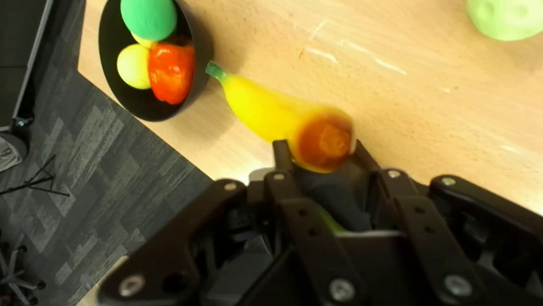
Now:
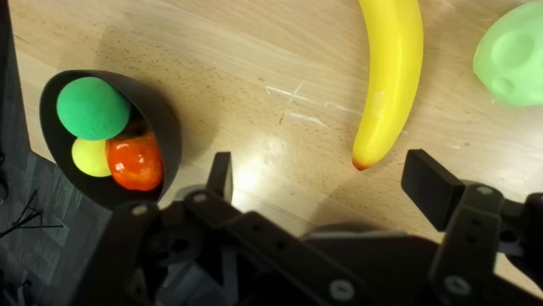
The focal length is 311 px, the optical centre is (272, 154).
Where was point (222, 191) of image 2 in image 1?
on the gripper
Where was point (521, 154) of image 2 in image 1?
[502, 97]
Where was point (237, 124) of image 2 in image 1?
[262, 57]
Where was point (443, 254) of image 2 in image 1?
on the gripper
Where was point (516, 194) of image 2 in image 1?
[494, 136]
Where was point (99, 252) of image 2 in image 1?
on the gripper
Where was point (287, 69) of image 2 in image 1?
[315, 9]
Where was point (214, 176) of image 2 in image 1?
on the gripper
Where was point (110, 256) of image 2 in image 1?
on the gripper
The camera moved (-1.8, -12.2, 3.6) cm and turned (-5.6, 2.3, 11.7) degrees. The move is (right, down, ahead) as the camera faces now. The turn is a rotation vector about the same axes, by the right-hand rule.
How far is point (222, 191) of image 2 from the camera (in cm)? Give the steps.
In image 1: it moves with the camera, so can't triangulate
Depth ≈ 12.1 cm
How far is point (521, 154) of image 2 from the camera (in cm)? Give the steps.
In image 1: (502, 97)
Lens distortion: small
With the camera's turn undone = (502, 97) rotated by (5.6, -2.3, -11.7) degrees = (471, 22)
Disparity in y = 22 - 154 = -132 px
Pixels from centre = 22 - 154 = -132 px
Depth = (focal length · move down - pixels from centre · move ahead) / disparity = (311 · (-12.2) - (-132) · 3.6) / (-132) = (-3794.2 - (-475.2)) / (-132) = -3319 / (-132) = 25.1 cm
